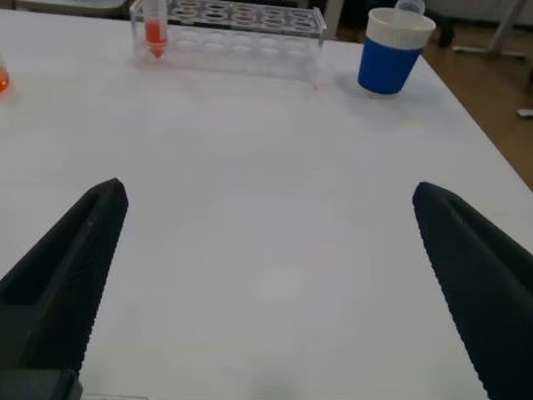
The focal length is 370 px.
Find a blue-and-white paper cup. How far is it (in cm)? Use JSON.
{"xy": [394, 42], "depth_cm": 43.0}
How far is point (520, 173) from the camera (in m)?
1.661
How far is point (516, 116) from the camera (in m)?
2.057
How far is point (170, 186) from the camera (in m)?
0.337
